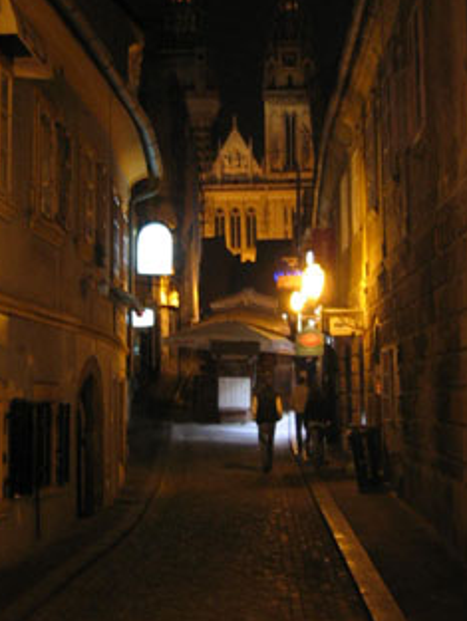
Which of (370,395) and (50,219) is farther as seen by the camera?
(370,395)

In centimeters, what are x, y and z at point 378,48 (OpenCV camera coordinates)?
(226, -408, 1789)

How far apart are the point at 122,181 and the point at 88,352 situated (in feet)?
19.0

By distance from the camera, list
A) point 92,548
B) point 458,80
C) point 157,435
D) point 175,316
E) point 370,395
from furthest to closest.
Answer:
point 175,316 > point 157,435 > point 370,395 > point 92,548 > point 458,80

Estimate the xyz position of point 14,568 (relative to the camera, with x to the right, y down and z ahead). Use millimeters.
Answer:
(-2305, 2718, 12367)

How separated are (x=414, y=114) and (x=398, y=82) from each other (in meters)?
1.67

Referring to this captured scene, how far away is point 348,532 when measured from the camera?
14.3 m

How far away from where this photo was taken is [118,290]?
64.4ft

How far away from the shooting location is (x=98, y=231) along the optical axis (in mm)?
18260

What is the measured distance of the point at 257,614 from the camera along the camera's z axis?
10218 millimetres

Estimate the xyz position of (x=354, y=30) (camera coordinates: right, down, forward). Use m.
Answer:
(1.91, -4.41, 18.06)

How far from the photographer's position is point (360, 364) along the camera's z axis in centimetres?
2434

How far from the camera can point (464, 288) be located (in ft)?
37.1

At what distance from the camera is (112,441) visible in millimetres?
19184

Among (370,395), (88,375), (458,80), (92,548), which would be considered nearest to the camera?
(458,80)

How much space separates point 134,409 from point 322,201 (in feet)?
30.3

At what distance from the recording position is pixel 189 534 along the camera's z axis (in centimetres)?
1500

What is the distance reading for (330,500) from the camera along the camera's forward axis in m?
17.6

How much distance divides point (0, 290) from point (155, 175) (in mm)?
11499

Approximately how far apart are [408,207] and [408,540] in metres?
4.23

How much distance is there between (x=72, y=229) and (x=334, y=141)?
10.6 metres

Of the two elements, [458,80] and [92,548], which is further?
[92,548]

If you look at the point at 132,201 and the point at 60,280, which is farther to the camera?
the point at 132,201
